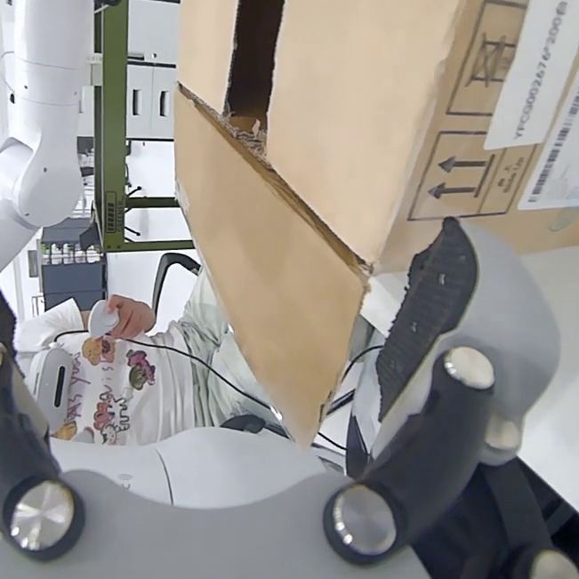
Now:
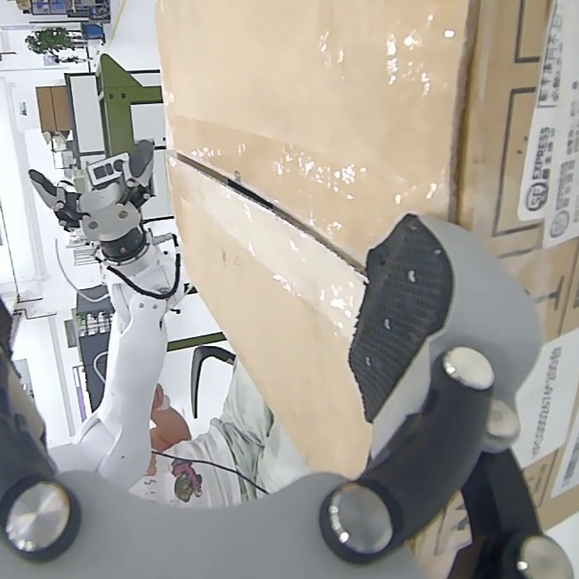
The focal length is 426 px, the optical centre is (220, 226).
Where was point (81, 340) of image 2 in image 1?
[43, 269]
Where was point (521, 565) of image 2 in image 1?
on the gripper
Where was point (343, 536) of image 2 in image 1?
on the gripper
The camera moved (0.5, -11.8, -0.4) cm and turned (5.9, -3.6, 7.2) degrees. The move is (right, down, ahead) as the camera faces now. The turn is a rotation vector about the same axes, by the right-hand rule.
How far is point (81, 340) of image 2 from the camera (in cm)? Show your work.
Match in image 1: (43, 269)
Lens distortion: small
Without the rotation = (43, 269) rotated by (-5.9, 3.6, -7.2) degrees = (80, 333)
Parallax in y = 333 - 340 = -7 px, too small to triangulate
Depth ≈ 640.4 cm
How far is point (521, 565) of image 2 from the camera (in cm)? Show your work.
Match in image 1: it moves with the camera, so can't triangulate
Depth ≈ 5.4 cm
